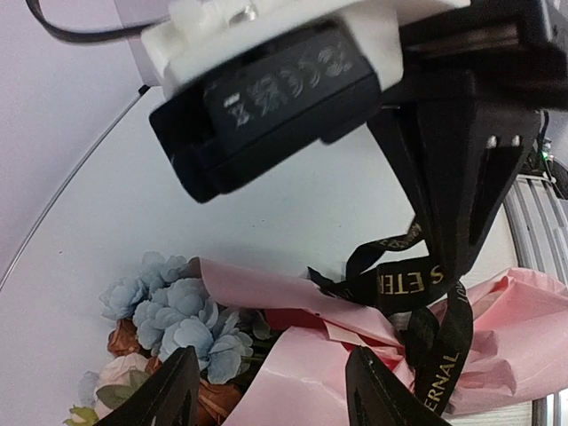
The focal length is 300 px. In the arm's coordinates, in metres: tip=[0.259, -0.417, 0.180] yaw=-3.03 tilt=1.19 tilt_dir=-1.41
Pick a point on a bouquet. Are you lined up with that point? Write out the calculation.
Bouquet: at (266, 297)
Going straight down, the gripper lands at: (295, 389)
Offset right in the image ~ -0.020 m
Offset up in the image ~ 0.067 m
Image right, in the arm's axes = (cos(yaw), sin(yaw)) = (cos(-3.03), sin(-3.03)) = (-0.994, -0.111)
Image up, in the arm's axes = (-sin(yaw), cos(yaw)) = (0.111, -0.994)
Move = offset right * image right + offset up * image up = -0.020 * (-0.994, -0.111) + 0.067 * (0.111, -0.994) = (0.027, -0.064) m
Goal = tip + move = (0.259, -0.417) + (0.027, -0.064) = (0.286, -0.481) m
Length of the move = sqrt(0.027**2 + (-0.064)**2) = 0.069 m
Lined up (within 0.02 m)? 0.069 >= 0.02, so no
